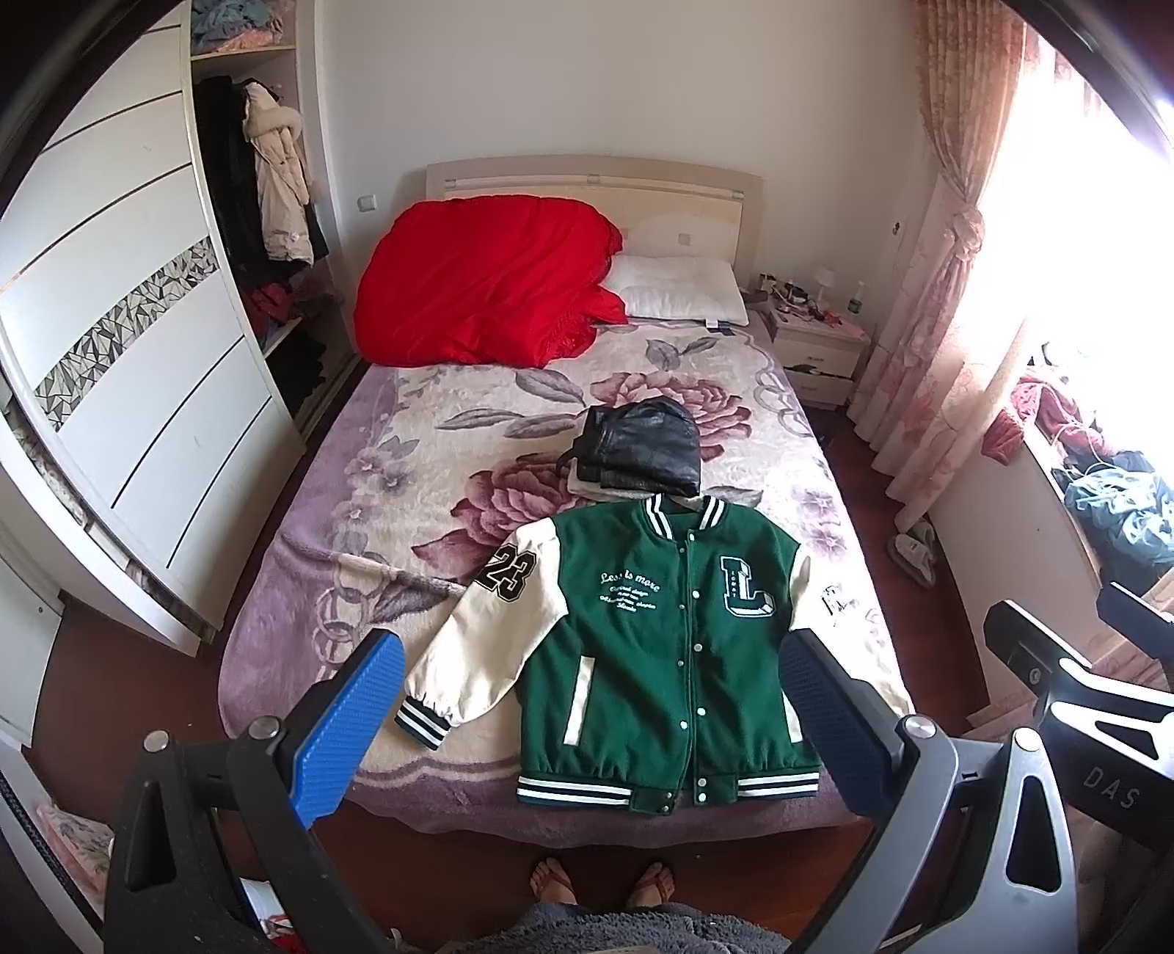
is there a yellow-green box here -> No.
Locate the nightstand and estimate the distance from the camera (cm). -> (819, 349), 145.7 cm
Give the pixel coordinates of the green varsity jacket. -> (661, 646)
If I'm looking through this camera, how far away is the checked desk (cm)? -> I can't find the checked desk in this picture.
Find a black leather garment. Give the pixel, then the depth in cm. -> (639, 452), 79.2 cm
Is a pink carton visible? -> No.
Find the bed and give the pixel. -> (367, 588)
